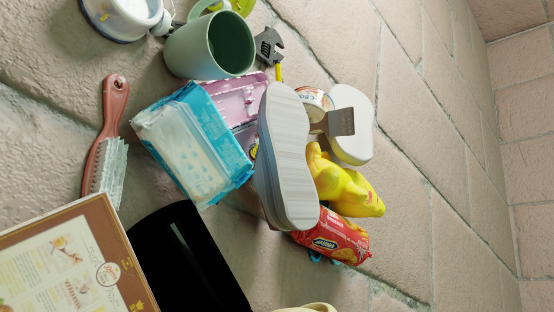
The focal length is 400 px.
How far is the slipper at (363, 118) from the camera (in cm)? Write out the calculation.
Edge pixels: (350, 85), (349, 164)
True size across the view: about 16.3 cm
Size in pixels = sqrt((350 - 349)^2 + (164 - 85)^2) = 79 px
Distance from the camera = focal length * true size / size in pixels = 400 * 16.3 / 79 = 82.5 cm
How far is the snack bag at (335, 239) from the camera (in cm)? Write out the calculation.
Edge pixels: (290, 231), (358, 265)
True size across the view: about 13.1 cm
Size in pixels = sqrt((358 - 290)^2 + (265 - 231)^2) = 76 px
Distance from the camera = focal length * true size / size in pixels = 400 * 13.1 / 76 = 68.9 cm
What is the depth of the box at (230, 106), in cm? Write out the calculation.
Edge pixels: (198, 82), (248, 154)
True size across the view: about 13.2 cm
Size in pixels = sqrt((248 - 198)^2 + (154 - 82)^2) = 88 px
Distance from the camera = focal length * true size / size in pixels = 400 * 13.2 / 88 = 60.0 cm
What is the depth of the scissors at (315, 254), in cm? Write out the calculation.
Edge pixels: (323, 200), (333, 265)
True size across the view: about 12.1 cm
Size in pixels = sqrt((333 - 323)^2 + (265 - 200)^2) = 66 px
Distance from the camera = focal length * true size / size in pixels = 400 * 12.1 / 66 = 73.3 cm
